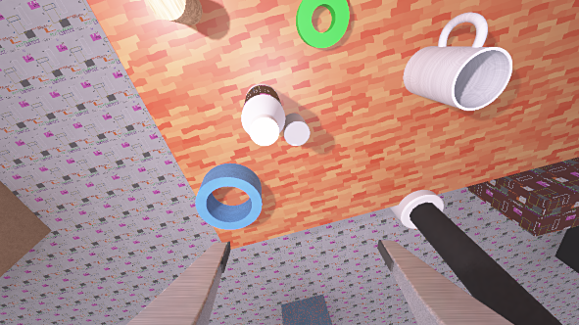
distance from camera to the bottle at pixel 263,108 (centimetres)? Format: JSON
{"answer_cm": 24.6}
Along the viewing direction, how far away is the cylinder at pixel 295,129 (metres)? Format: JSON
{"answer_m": 0.338}
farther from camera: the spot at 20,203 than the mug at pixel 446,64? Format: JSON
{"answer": true}
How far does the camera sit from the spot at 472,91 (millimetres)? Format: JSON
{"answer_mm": 321}
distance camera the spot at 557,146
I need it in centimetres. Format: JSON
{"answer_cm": 47.2}
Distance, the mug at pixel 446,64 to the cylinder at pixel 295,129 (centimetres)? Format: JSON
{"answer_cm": 20.3}
